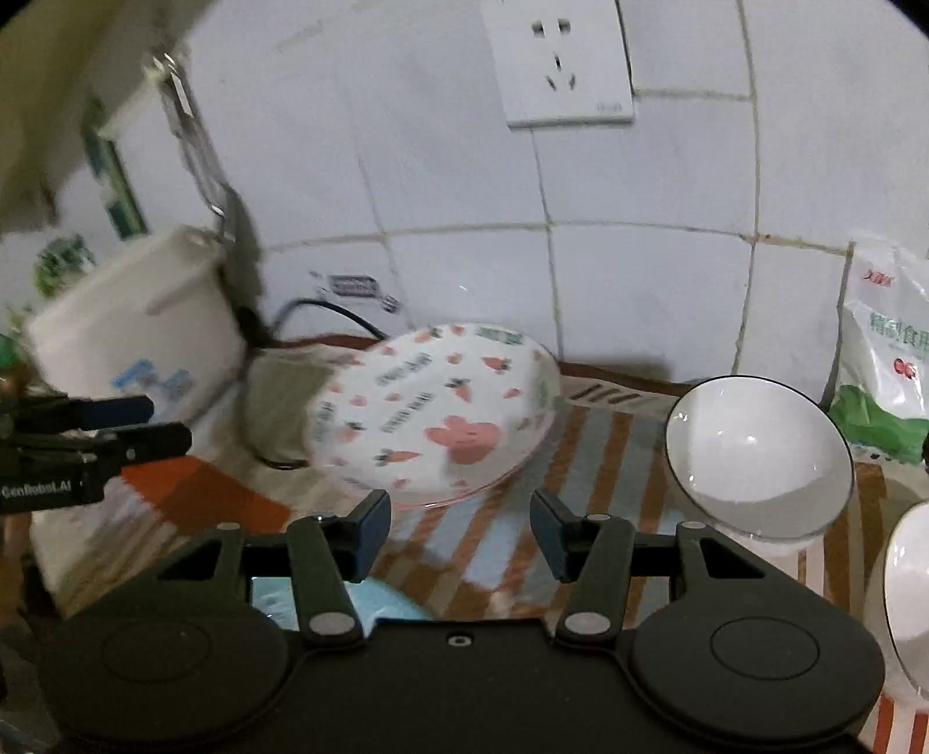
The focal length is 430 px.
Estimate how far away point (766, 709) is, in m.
0.032
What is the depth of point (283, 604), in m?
0.215
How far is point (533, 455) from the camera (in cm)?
30.2
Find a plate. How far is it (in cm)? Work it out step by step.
Location: (434, 414)
Edges: (309, 454), (559, 379)
Apparent size = √((559 - 309)² + (454 - 379)²) = 261 px
Real size ≈ 19.5 cm
Distance = focal length · real size / apparent size = 430 · 19.5 / 261 = 32.1 cm
